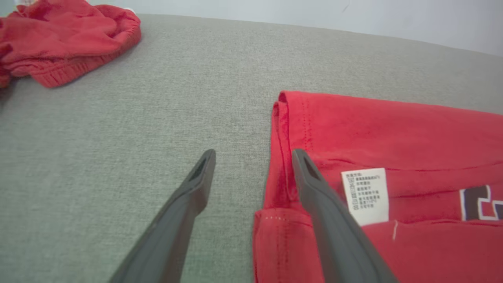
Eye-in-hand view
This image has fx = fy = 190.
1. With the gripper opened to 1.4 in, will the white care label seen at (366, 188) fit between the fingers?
yes
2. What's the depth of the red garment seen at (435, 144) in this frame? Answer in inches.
6.0 in
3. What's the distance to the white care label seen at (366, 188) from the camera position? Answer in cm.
11.2 cm
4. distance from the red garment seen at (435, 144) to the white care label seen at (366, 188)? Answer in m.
0.099 m
